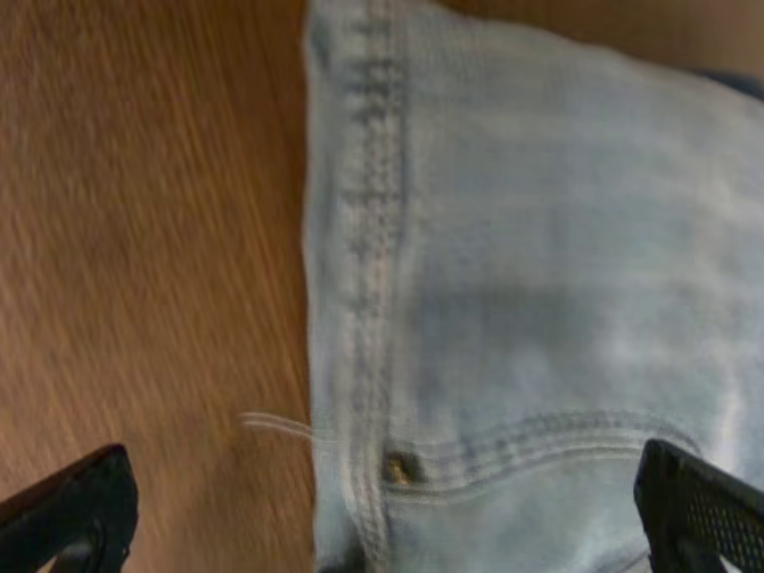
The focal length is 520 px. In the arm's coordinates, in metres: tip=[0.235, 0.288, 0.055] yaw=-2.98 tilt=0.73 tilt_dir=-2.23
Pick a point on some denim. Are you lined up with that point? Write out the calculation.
Denim: pixel (599, 241)
Where the gripper would land if it went straight down: (258, 402)
Error right in the image: about 0.072 m
Error up in the image: about 0.047 m
Image right, in the arm's axes = (cos(yaw), sin(yaw)) = (cos(-2.98), sin(-2.98)) = (-0.987, -0.161)
Image up, in the arm's axes = (-sin(yaw), cos(yaw)) = (0.161, -0.987)
Move = error right * image right + error up * image up = 0.072 * (-0.987, -0.161) + 0.047 * (0.161, -0.987) = (-0.063, -0.058) m
Goal = tip + move = (0.235, 0.288) + (-0.063, -0.058) = (0.172, 0.230) m
Length of the move = sqrt((-0.063)^2 + (-0.058)^2) = 0.086 m
Lined up (within 0.02 m)? 0.086 >= 0.02, so no
